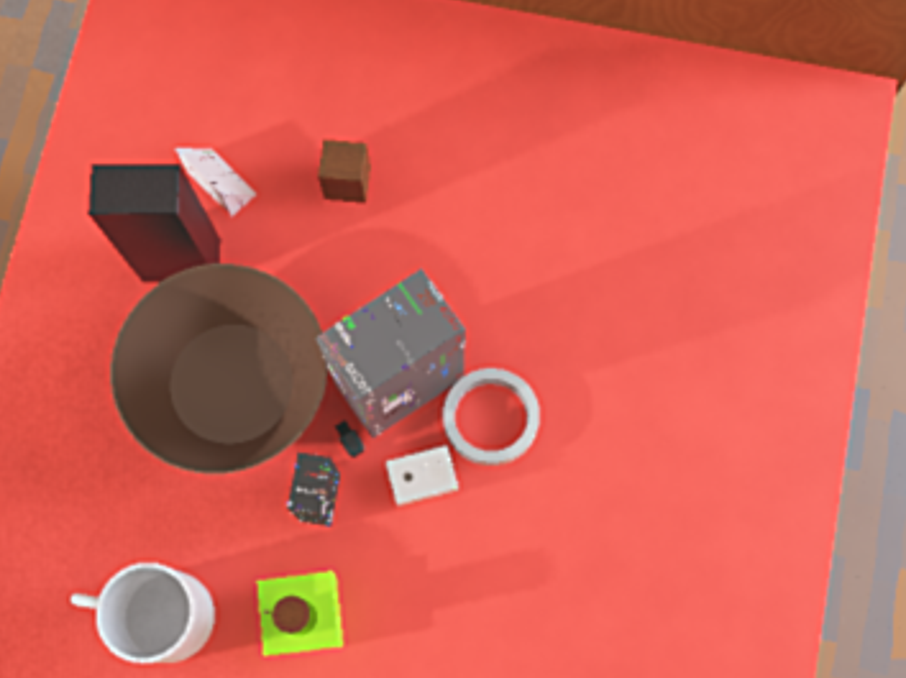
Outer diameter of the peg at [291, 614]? Approximately 1.4 inches.
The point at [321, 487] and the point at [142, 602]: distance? Approximately 9.2 inches.
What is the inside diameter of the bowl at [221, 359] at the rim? Approximately 8.3 inches.
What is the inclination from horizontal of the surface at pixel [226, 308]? Approximately 56 deg.
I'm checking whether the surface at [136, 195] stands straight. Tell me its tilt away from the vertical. Approximately 90 deg.
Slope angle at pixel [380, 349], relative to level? Approximately 0 deg.
